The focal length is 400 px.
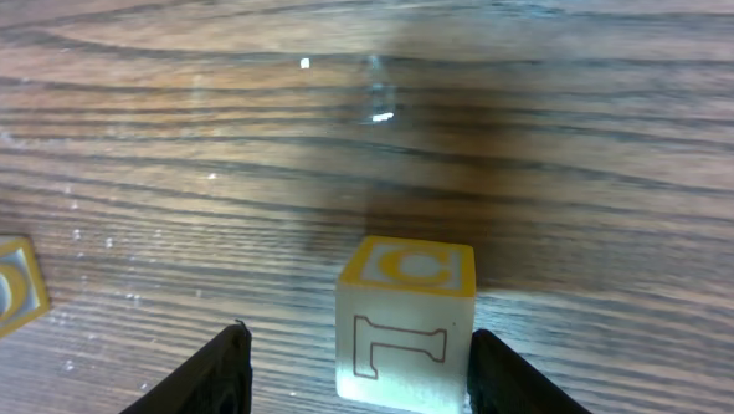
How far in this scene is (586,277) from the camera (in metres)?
0.105

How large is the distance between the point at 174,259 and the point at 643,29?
0.471 feet

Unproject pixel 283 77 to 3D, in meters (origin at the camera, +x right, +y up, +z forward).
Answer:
(-0.022, 0.035, 0.107)

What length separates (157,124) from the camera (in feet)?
0.392

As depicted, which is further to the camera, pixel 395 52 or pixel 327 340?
pixel 327 340

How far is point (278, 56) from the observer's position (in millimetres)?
106

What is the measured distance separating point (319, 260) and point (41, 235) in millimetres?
103

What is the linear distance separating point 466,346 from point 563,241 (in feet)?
0.133

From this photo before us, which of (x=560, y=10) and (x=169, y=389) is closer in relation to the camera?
(x=169, y=389)

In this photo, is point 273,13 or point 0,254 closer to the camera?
point 273,13

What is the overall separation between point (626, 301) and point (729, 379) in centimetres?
3.4

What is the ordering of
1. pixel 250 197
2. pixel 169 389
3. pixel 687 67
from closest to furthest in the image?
pixel 169 389
pixel 687 67
pixel 250 197

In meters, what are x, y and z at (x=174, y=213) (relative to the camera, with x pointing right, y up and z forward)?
(-0.061, -0.002, 0.127)

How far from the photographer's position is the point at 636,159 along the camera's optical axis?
9.5cm

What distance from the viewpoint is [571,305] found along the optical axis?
108mm

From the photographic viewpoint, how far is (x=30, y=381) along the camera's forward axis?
0.543ft

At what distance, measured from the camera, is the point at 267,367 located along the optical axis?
0.448 ft

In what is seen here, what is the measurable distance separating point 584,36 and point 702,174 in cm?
4.3

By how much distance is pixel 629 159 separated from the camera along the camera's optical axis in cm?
9.5

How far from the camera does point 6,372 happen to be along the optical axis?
6.58 inches

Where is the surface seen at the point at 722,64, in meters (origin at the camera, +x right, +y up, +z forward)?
(0.077, 0.031, 0.086)

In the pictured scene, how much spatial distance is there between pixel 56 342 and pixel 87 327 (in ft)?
0.061

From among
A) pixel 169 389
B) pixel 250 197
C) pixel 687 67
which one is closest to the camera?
pixel 169 389
